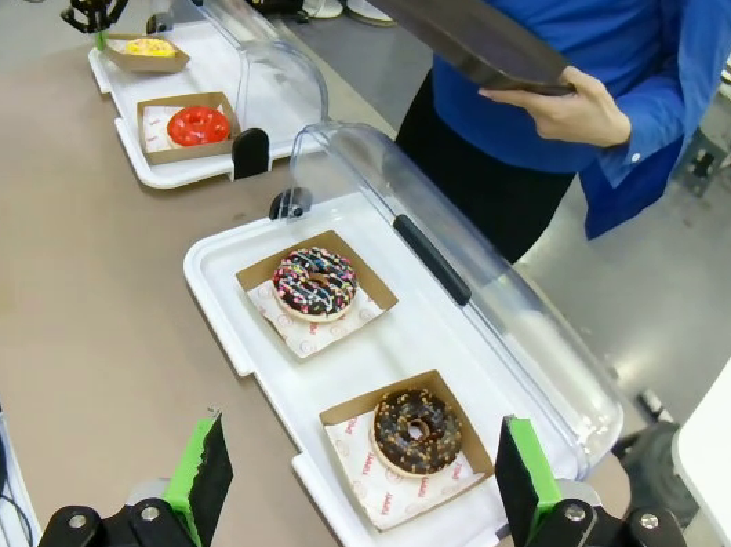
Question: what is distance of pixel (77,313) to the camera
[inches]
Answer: 19.8

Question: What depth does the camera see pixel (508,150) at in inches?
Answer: 28.4

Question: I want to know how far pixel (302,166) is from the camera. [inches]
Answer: 21.9

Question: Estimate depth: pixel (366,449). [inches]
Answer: 18.6

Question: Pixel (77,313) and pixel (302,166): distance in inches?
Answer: 12.2

